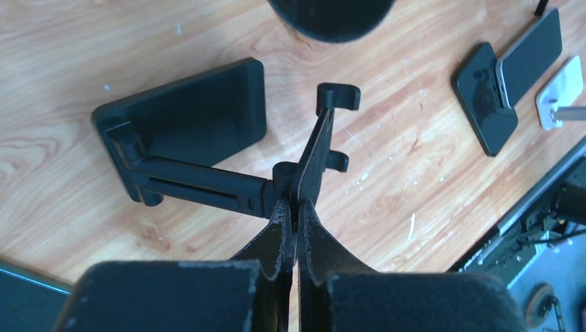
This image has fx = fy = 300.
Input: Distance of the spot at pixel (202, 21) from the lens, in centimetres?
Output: 22 centimetres.
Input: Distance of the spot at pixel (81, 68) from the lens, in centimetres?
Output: 20 centimetres.
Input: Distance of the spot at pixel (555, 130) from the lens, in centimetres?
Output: 48 centimetres.
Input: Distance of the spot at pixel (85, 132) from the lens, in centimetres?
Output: 20 centimetres.
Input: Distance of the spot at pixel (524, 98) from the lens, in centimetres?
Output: 43 centimetres.
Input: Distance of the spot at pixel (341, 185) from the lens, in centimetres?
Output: 31 centimetres.
